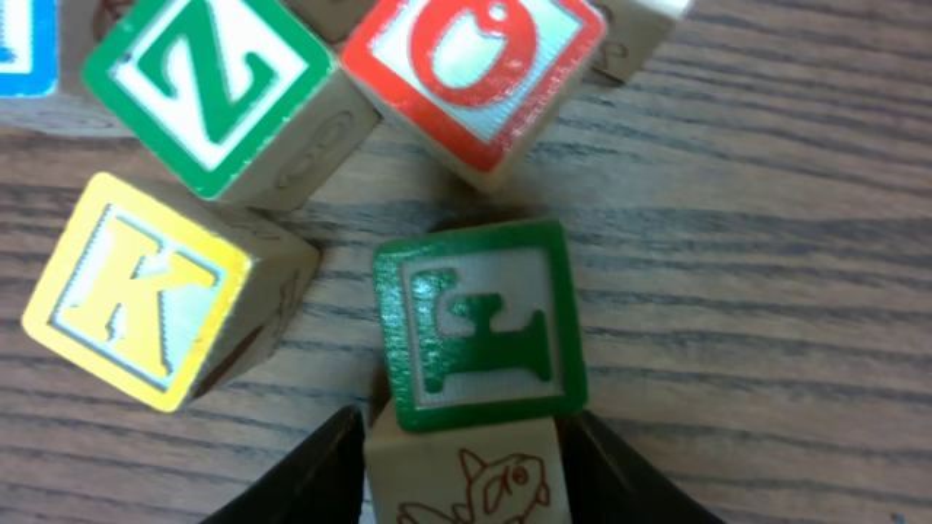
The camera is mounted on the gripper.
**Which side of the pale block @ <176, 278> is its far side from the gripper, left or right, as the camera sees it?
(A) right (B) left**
B

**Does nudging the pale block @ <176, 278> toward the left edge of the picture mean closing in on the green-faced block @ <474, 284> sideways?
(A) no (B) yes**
A

